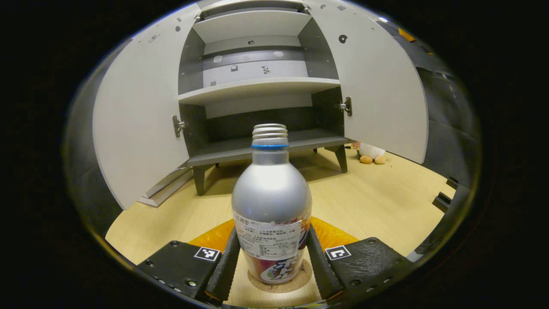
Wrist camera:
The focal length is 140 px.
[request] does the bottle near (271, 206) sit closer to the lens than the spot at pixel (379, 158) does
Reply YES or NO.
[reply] YES.
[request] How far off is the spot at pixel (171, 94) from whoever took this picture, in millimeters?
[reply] 223 millimeters.
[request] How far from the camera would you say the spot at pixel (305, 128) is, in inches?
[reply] 20.9 inches.
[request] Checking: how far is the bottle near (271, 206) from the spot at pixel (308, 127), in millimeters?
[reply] 528 millimeters.
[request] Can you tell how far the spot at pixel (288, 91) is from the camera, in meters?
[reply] 0.412 meters.
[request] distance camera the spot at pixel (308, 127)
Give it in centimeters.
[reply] 55.5 centimeters.
